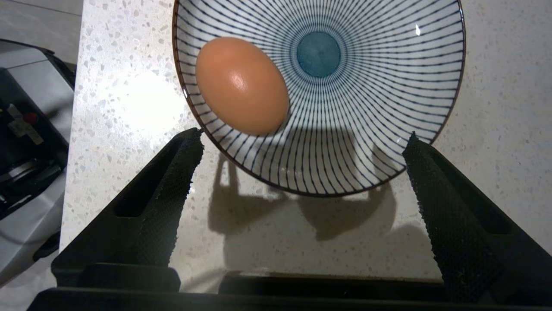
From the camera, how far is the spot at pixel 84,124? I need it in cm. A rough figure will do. approximately 17 cm
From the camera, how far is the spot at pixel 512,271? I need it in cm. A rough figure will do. approximately 6 cm
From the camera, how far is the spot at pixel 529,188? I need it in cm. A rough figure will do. approximately 24 cm
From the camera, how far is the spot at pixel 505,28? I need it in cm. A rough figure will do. approximately 22 cm
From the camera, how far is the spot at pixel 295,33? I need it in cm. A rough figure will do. approximately 18 cm
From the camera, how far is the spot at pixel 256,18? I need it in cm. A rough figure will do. approximately 17 cm
